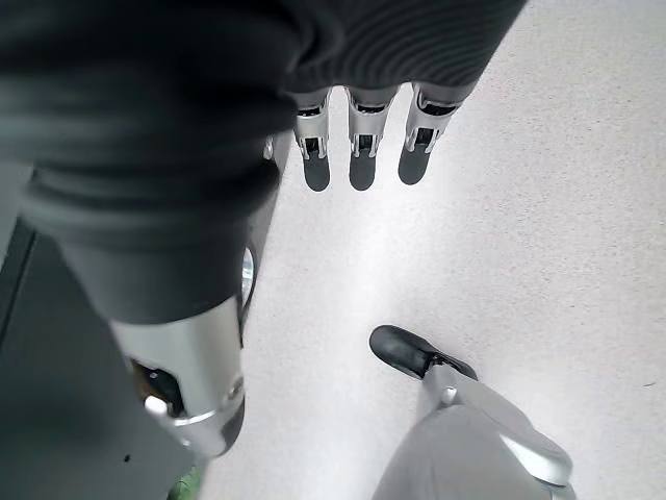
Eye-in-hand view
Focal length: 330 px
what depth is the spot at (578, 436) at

In camera coordinates, the spot at (578, 436) has a depth of 0.507 metres.

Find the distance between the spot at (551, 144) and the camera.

The distance between the camera and the spot at (551, 144) comes out to 0.564 metres.

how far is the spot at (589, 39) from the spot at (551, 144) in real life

Straight-line distance, the spot at (551, 144) to the spot at (589, 39): 0.203 metres.

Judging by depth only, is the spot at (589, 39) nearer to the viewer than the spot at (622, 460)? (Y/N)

N.

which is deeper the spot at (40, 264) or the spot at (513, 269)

Of the pair the spot at (40, 264) and the spot at (513, 269), the one farther out is the spot at (513, 269).

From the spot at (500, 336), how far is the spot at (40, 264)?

distance from the spot at (500, 336) to the spot at (40, 264) is roughly 0.609 metres

